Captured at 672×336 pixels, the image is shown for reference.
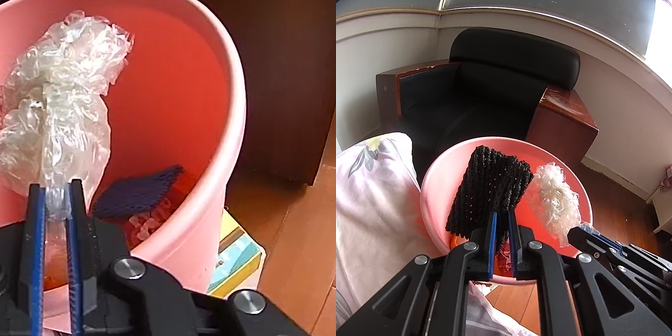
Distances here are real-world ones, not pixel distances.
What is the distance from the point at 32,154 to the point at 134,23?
0.155 meters

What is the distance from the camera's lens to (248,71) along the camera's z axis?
0.493 m

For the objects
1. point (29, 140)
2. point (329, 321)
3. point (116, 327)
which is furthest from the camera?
point (329, 321)

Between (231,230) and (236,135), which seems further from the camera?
(231,230)

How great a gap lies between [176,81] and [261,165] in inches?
17.59

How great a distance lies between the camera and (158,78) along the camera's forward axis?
0.906 ft

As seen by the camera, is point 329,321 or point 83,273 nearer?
point 83,273

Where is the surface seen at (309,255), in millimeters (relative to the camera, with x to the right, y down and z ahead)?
(245, 151, 619)

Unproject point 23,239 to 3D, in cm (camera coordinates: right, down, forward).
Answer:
(-3.3, 1.8, 8.8)

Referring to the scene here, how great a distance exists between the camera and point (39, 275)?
3.13 inches

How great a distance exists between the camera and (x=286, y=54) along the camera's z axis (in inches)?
17.47

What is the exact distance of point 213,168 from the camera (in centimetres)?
14.5

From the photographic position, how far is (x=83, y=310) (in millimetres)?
76

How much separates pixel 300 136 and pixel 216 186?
0.463m

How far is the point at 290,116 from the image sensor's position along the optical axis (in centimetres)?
53.7

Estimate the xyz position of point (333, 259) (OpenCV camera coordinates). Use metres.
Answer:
(0.287, 0.161, 0.607)

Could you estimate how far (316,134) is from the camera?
546mm

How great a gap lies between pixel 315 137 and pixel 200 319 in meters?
0.521

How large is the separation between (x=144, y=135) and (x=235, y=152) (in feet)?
0.648

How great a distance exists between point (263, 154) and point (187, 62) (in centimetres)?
44.0

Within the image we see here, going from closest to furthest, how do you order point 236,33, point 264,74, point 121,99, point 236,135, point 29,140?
point 29,140 → point 236,135 → point 121,99 → point 236,33 → point 264,74

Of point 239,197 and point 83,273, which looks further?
point 239,197

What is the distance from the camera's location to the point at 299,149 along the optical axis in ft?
1.947
